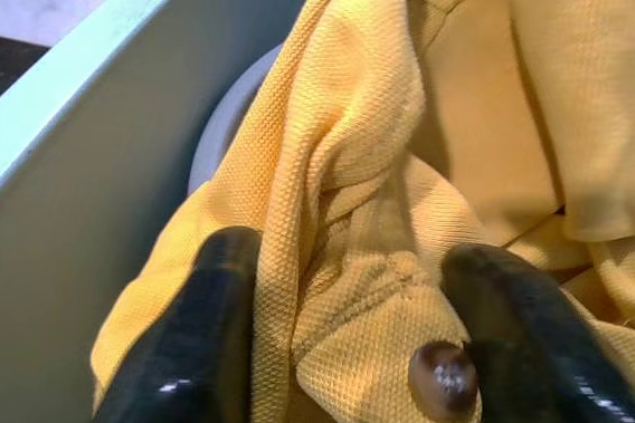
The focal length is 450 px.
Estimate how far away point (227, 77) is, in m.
0.274
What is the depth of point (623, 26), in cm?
9.0
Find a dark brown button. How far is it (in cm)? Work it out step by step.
Location: (445, 380)
Opposite edges: (408, 382), (477, 382)
Size in pixels = 477 - 408 = 69 px
True size ~ 1.1 cm
Distance from the camera = focal length * true size / size in pixels = 450 * 1.1 / 69 = 7.2 cm
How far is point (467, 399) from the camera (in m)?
0.068
